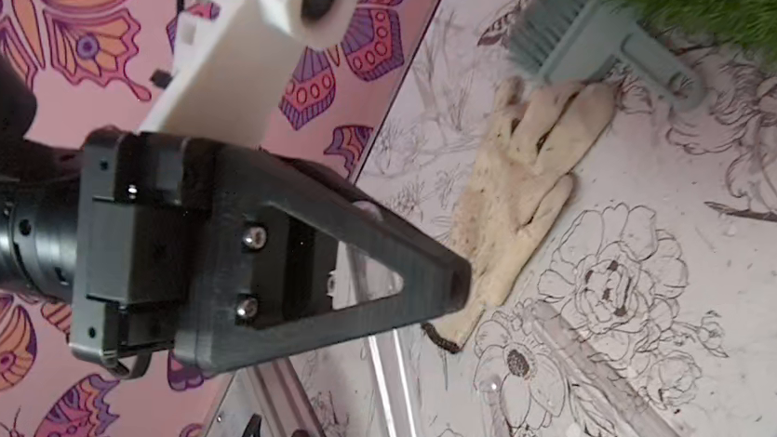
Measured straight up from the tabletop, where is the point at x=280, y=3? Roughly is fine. Its height is 252 mm.
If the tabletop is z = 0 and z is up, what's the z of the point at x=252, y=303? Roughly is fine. Its height is 235 mm.
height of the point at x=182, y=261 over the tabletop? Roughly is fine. Its height is 256 mm.
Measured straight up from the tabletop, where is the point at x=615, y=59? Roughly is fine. It's 0 mm up.
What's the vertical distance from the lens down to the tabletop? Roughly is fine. The camera is at 310 mm.
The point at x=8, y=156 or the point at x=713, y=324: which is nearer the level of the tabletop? The point at x=713, y=324 is lower.
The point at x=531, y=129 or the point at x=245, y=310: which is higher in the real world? The point at x=245, y=310 is higher.
